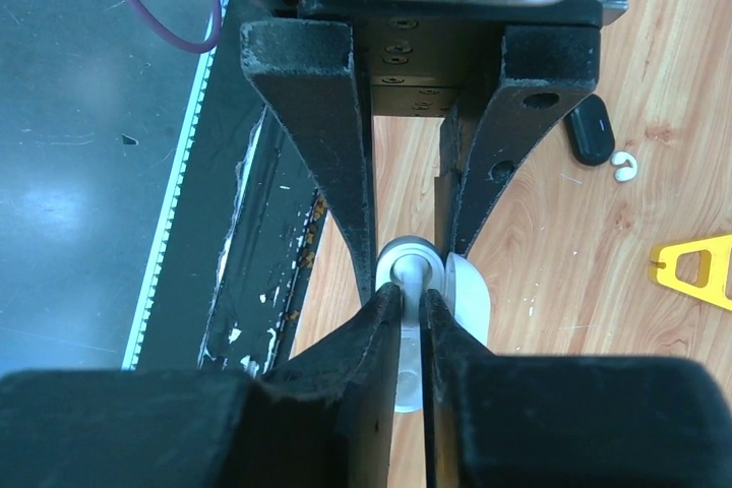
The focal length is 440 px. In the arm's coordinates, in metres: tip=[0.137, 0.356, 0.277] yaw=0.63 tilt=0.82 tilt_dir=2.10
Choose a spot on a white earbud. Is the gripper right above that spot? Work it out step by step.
White earbud: pixel (620, 158)
Spot straight below the gripper: (395, 244)
Offset right in the picture ~ 0.212 m
Offset up in the picture ~ 0.078 m
Picture right, in the arm's axes = (cos(yaw), sin(yaw)) = (cos(0.63), sin(0.63)) = (0.808, 0.589)
Picture up, in the arm's axes = (-sin(yaw), cos(yaw)) = (-0.589, 0.808)
Move = offset right * picture right + offset up * picture up = 0.212 * (0.808, 0.589) + 0.078 * (-0.589, 0.808) = (0.125, 0.188) m
New position = tip + move = (0.137, 0.356) + (0.125, 0.188) = (0.262, 0.544) m
Distance to move = sqrt(0.125**2 + 0.188**2) = 0.226 m
Lined up (within 0.02 m)? 0.226 >= 0.02, so no
